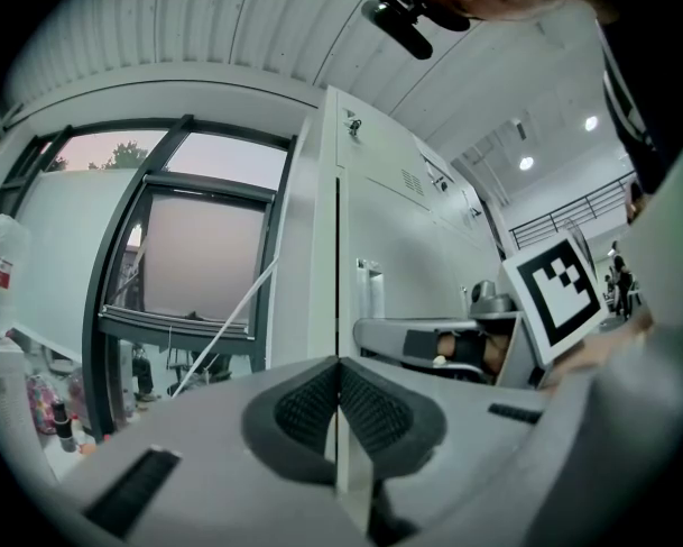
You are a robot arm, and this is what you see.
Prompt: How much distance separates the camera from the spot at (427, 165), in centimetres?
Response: 46.9 centimetres.

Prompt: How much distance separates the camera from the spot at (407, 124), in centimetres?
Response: 127.7 centimetres.

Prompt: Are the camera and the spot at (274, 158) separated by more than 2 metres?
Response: No.

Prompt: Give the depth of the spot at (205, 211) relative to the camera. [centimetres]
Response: 81.0 centimetres.

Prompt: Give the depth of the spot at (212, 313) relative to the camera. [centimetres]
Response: 76.2 centimetres.

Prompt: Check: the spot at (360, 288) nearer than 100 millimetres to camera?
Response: No.

